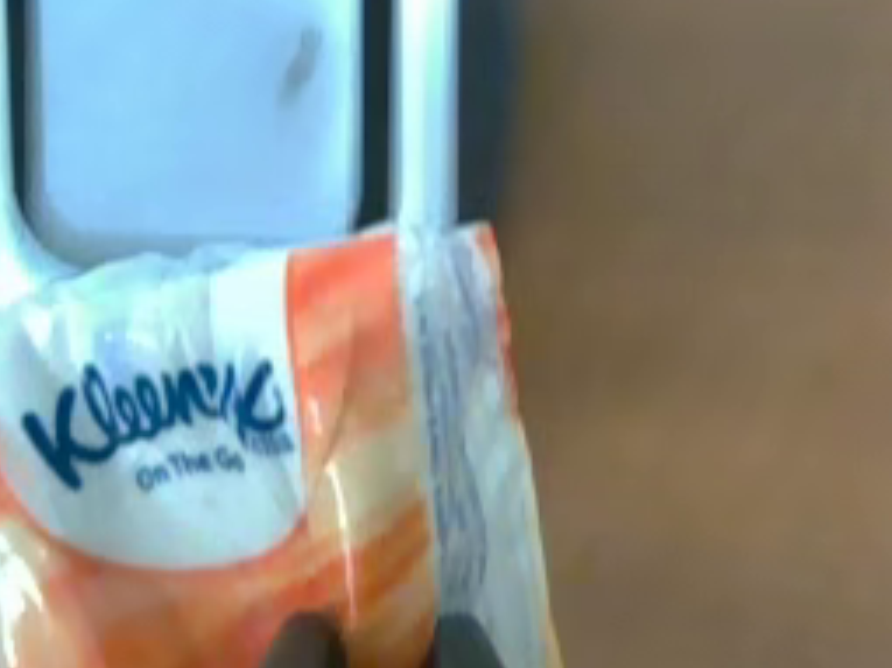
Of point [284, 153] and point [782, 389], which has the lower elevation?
Point [782, 389].
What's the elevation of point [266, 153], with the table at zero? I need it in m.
0.068 m.
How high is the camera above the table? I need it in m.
0.232 m.
